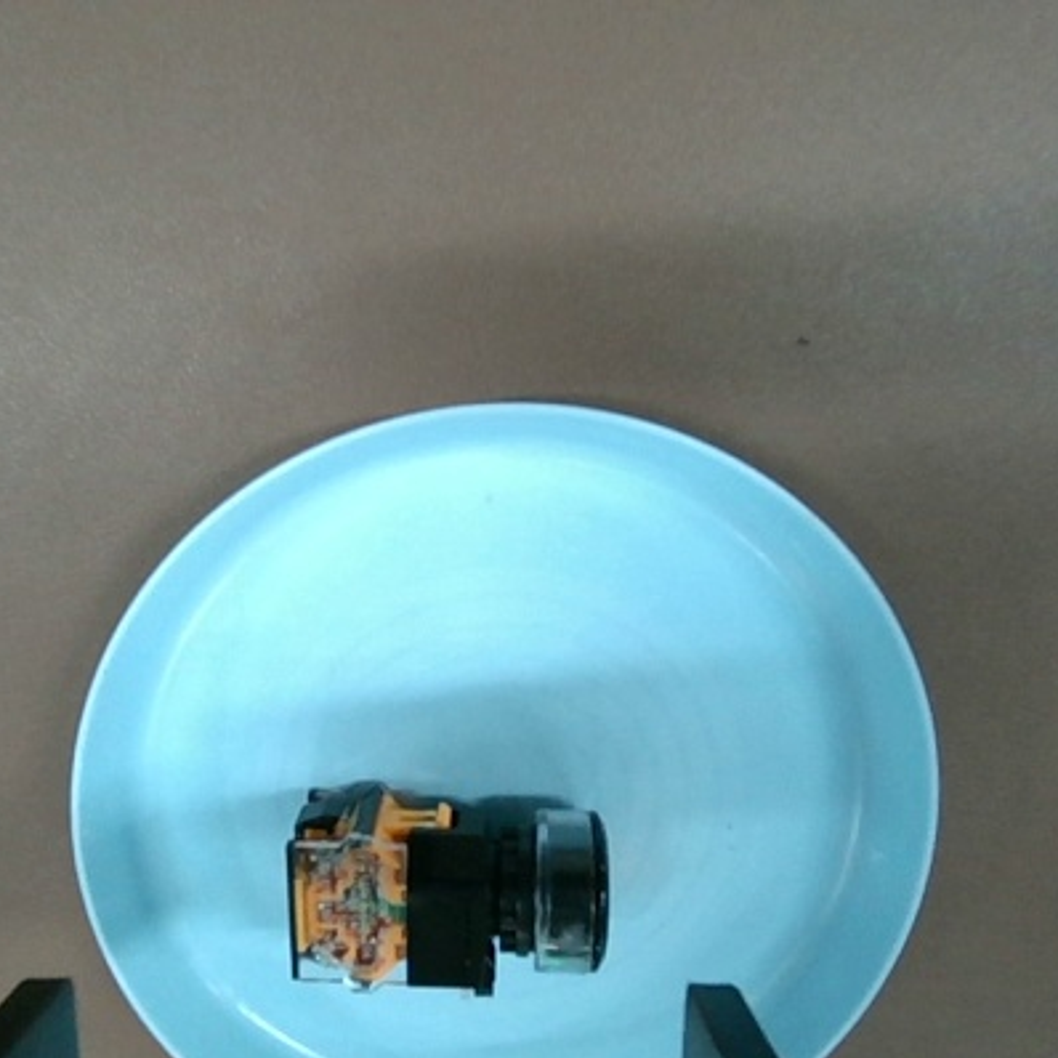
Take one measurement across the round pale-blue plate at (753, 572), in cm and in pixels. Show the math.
Real size ≈ 18.5 cm
Edge pixels: (143, 1018), (865, 570)
Size in pixels = √((865 − 143)² + (1018 − 570)²) = 850 px
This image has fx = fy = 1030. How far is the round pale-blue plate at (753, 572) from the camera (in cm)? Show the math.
Distance = focal length × real size / size in pixels = 1030 × 18.5 / 850 = 22.4 cm
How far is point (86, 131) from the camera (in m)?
0.200
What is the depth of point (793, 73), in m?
0.198
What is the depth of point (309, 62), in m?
0.197
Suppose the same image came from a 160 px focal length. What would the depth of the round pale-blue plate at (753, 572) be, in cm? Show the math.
Distance = focal length × real size / size in pixels = 160 × 18.5 / 850 = 3.5 cm
